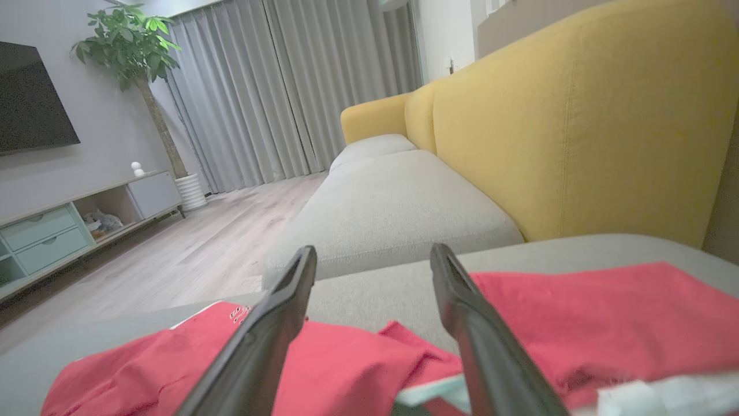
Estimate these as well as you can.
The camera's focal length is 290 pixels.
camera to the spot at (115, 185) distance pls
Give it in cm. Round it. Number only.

210

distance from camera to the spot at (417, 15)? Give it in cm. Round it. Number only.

276

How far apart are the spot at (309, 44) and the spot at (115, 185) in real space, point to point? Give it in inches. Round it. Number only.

93

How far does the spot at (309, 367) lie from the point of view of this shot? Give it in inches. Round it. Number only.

8

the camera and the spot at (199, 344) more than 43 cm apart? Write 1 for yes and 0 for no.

0

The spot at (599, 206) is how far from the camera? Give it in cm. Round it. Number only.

47

